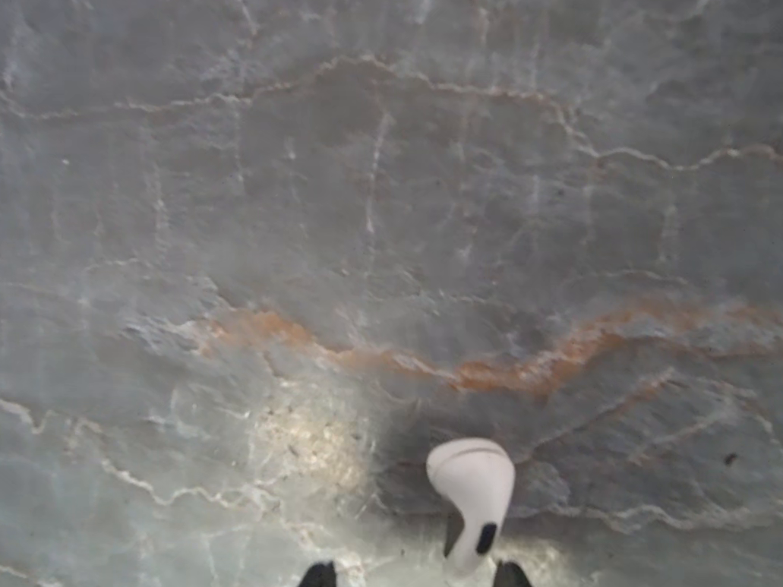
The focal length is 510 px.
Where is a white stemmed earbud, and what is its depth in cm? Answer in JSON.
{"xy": [469, 493], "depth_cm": 10.8}
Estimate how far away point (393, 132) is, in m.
0.10
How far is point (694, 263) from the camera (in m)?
0.10
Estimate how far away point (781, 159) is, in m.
0.09
